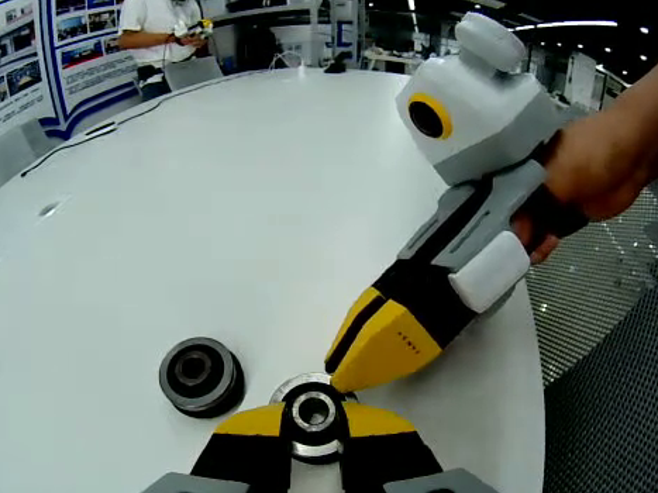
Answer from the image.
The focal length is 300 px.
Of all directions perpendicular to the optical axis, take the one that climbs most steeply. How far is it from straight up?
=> 40 degrees
